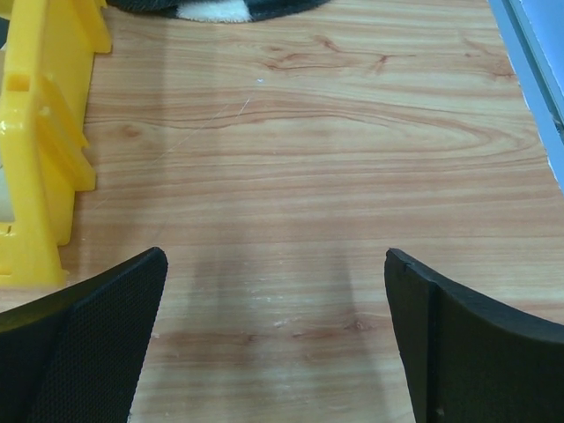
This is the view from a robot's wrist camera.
the surface at (69, 211) camera distance ... 18.1 cm
the surface at (486, 221) camera distance ... 21.8 cm
the surface at (14, 240) camera distance ... 13.6 cm
the surface at (401, 404) camera distance ... 17.4 cm
the surface at (506, 130) camera distance ... 24.7 cm
the surface at (399, 58) camera distance ... 25.8 cm
depth to the surface at (479, 337) ... 7.5 cm
range the surface at (479, 337) to the surface at (506, 130) ... 21.8 cm
